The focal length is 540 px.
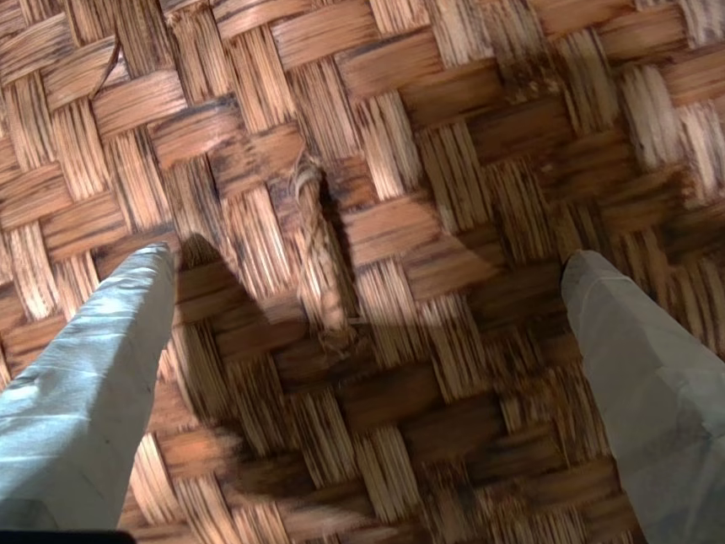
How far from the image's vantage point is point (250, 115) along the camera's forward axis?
5.28 inches

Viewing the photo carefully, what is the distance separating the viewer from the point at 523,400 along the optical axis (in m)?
0.139

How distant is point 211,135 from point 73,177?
0.129 feet

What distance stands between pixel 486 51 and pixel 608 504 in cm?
11.9

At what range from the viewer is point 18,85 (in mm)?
138

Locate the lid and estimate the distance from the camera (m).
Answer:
(458, 88), 0.132 m

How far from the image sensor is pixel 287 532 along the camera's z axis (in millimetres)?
145

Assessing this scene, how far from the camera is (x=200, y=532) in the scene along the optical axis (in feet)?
0.478

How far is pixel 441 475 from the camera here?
141 mm

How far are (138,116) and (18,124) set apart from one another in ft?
0.114

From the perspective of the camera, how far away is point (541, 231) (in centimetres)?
13.5

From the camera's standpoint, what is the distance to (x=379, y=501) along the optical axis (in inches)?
5.62

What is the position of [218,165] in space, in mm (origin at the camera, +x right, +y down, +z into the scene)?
(-37, -27, 135)

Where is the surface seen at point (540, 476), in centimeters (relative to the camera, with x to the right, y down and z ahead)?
(4.5, 5.3, 14.2)

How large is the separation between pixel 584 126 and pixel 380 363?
7.6cm
